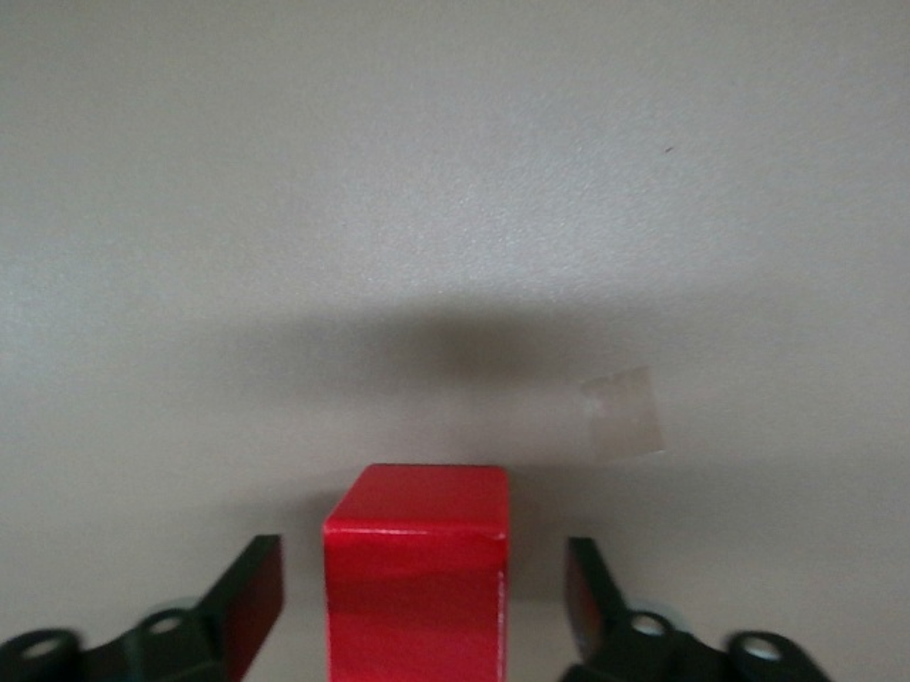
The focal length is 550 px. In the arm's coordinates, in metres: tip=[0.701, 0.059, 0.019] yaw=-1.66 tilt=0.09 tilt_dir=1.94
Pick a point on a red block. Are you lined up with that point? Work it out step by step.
Red block: at (417, 576)
Going straight down, the gripper lands at: (424, 555)
Error right in the image ≈ 0.001 m
Error up in the image ≈ 0.006 m, after correcting for the viewing angle (in raw pixels, the point is below the landing spot)
Image right, in the arm's axes = (cos(yaw), sin(yaw)) = (cos(-1.66), sin(-1.66)) = (-0.089, -0.996)
Image up, in the arm's axes = (-sin(yaw), cos(yaw)) = (0.996, -0.089)
Move = error right * image right + error up * image up = 0.001 * (-0.089, -0.996) + 0.006 * (0.996, -0.089) = (0.006, -0.002) m
Target = tip + move = (0.701, 0.059) + (0.006, -0.002) = (0.707, 0.057) m
Distance to move = sqrt(0.006^2 + (-0.002)^2) = 0.006 m
Lined up (within 0.02 m)? 0.006 < 0.02, so yes
